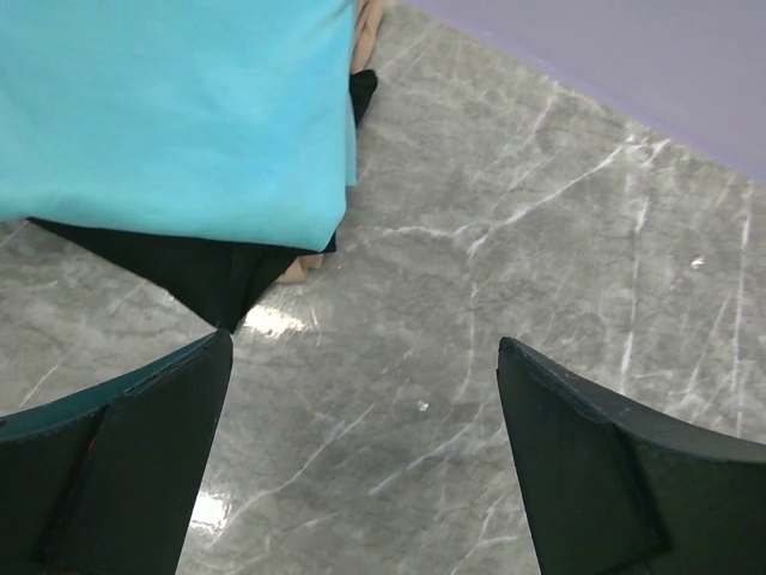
> How far does the hand have to reach forward to get level with the teal shirt @ (x=168, y=108)? Measure in cm.
13.4 cm.
> Does the black shirt @ (x=205, y=271) lie closer than 30 cm to the tips of the claw? Yes or no?
Yes
> I need to line up with the teal shirt @ (x=168, y=108). How far sideways? Measure in cm.
Estimate: 10.2 cm left.
